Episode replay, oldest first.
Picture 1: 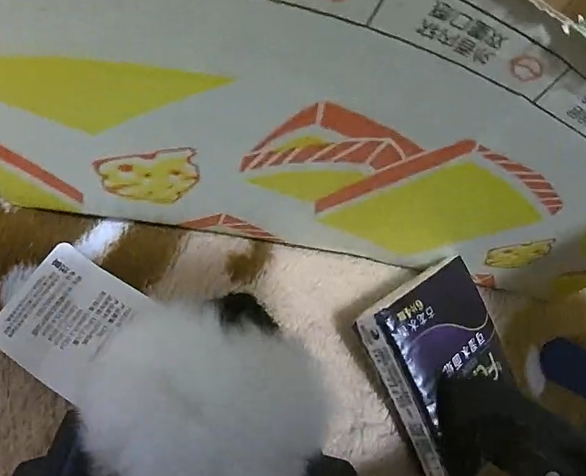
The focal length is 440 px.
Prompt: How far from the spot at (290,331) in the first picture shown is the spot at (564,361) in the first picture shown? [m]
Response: 0.128

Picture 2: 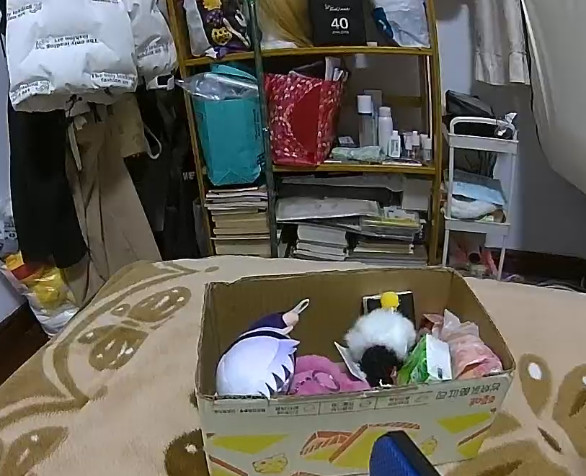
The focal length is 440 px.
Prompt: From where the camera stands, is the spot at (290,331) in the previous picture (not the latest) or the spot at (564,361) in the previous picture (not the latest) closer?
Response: spot at (290,331) in the previous picture (not the latest)

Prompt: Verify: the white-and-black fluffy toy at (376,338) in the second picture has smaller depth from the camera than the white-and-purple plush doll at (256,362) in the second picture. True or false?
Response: False.

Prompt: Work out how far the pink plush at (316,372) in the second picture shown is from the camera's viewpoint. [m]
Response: 0.332

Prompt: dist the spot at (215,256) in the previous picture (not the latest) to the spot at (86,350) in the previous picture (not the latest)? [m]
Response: 0.050

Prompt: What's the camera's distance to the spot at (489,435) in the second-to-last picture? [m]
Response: 0.112

